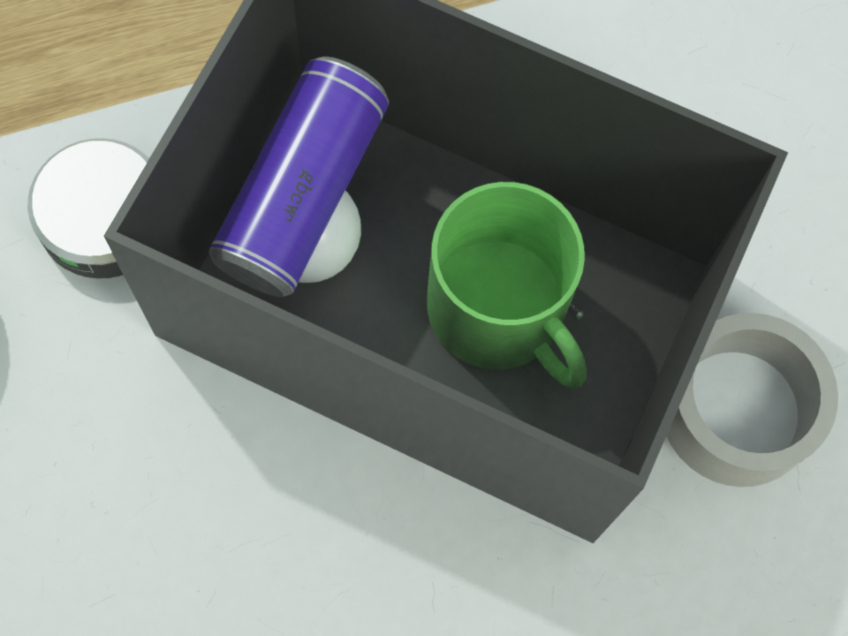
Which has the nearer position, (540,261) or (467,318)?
(467,318)

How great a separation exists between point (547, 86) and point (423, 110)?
0.395ft

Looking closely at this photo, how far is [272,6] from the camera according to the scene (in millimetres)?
788

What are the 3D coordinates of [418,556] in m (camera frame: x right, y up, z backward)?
(-0.003, -0.143, -0.830)

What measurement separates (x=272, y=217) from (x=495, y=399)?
0.625ft

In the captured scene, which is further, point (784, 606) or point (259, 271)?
point (784, 606)

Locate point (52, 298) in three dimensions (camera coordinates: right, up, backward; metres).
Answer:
(-0.234, 0.013, -0.874)

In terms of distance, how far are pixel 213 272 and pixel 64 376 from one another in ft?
0.368

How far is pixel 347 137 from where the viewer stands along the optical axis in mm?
785

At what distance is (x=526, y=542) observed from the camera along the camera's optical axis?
0.835 m

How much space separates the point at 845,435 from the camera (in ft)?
2.826

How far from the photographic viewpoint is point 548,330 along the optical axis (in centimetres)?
79.0

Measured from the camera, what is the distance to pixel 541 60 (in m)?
0.753

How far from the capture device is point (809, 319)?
0.885 metres

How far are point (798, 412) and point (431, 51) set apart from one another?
1.047 ft

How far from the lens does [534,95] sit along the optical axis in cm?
79.2

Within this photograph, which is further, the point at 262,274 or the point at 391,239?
the point at 391,239

